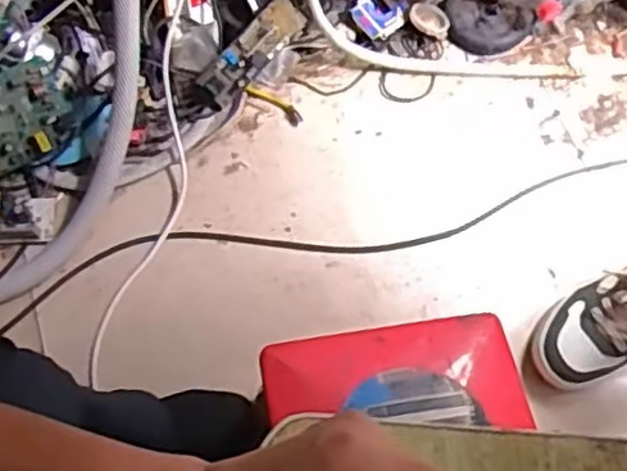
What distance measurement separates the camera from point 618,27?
1236 millimetres

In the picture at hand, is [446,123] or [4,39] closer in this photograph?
[4,39]

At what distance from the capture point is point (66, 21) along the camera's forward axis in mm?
1063

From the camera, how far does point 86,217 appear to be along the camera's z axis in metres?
1.019

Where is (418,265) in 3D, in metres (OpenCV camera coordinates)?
(0.142, 0.039, 1.062)

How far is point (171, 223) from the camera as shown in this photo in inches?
40.88

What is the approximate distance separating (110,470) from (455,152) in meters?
0.880

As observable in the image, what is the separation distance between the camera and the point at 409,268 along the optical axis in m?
1.059

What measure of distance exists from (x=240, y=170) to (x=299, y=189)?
0.090 meters

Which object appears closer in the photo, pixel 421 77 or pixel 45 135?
pixel 45 135

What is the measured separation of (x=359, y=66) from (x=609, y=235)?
1.406 ft

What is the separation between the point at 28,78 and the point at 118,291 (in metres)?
0.315

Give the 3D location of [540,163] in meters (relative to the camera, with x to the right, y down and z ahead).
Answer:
(0.329, -0.106, 1.147)

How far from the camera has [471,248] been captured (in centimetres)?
107.8

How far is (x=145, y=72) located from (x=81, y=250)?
0.919ft

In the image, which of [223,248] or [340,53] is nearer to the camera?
[223,248]

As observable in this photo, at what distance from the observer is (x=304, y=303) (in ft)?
3.384

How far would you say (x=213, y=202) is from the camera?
1063 mm

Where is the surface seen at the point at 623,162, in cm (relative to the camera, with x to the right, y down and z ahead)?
(44.9, -10.8, 115.9)

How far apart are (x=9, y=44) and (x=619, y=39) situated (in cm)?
92.4

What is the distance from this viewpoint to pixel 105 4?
1084mm
